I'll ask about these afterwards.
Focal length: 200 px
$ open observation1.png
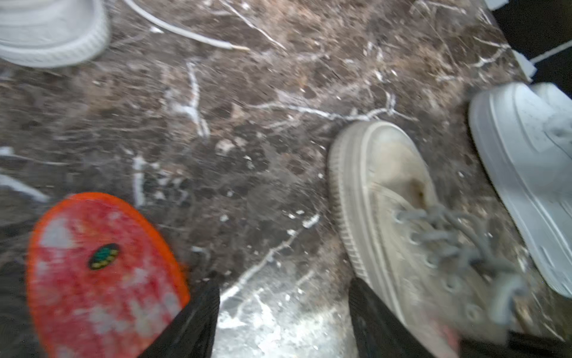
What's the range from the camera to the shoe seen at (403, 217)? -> I'd say 0.149 meters.
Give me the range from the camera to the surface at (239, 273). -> It's about 0.160 meters away.
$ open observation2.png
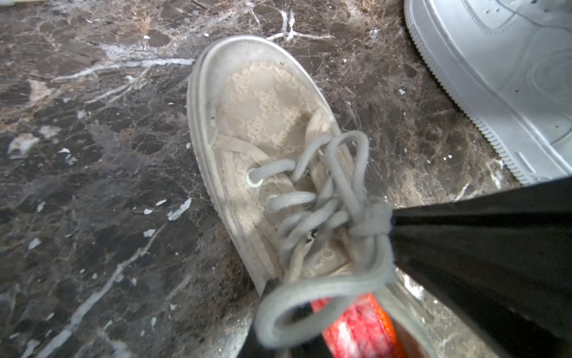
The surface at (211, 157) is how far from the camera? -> Looks like 0.108 meters.
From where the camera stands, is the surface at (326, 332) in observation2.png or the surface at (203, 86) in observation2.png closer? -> The surface at (326, 332) in observation2.png is in front.
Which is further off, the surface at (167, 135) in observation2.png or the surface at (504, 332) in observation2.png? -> The surface at (167, 135) in observation2.png sits farther back.
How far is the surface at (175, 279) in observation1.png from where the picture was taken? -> 0.137 meters or so.
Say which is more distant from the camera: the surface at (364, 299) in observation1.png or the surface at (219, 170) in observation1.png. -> The surface at (219, 170) in observation1.png is further.
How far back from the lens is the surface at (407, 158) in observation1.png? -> It's about 0.185 meters away.
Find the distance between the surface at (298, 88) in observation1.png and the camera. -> It's about 0.223 meters away.
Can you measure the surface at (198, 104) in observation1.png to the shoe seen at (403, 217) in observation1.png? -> About 0.192 meters apart.
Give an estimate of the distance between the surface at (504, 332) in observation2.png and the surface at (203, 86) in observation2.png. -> Around 0.158 meters, point to point.
